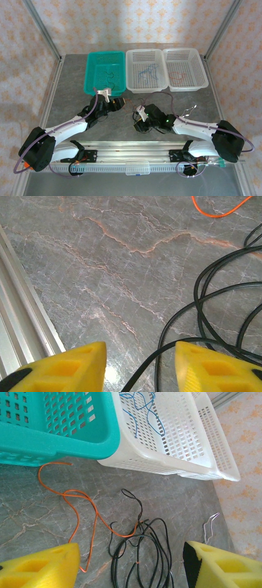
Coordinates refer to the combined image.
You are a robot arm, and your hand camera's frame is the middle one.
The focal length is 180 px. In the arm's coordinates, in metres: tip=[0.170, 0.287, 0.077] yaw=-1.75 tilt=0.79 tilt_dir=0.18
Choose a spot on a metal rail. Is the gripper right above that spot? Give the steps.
Metal rail: pixel (17, 312)
Spot straight below the gripper: (165, 343)
Error right in the picture: about -0.179 m
Error up in the picture: about 0.034 m
Picture right, in the arm's axes = (cos(yaw), sin(yaw)) = (cos(-1.75), sin(-1.75)) = (-0.178, -0.984)
Picture up, in the arm's axes = (-sin(yaw), cos(yaw)) = (0.984, -0.178)
Move = error right * picture right + error up * picture up = -0.179 * (-0.178, -0.984) + 0.034 * (0.984, -0.178) = (0.065, 0.170) m
Goal = tip + move = (0.170, 0.287) + (0.065, 0.170) = (0.235, 0.457) m
Distance to move = sqrt(0.065^2 + 0.170^2) = 0.182 m
Lined up (within 0.02 m)? 0.182 >= 0.02, so no
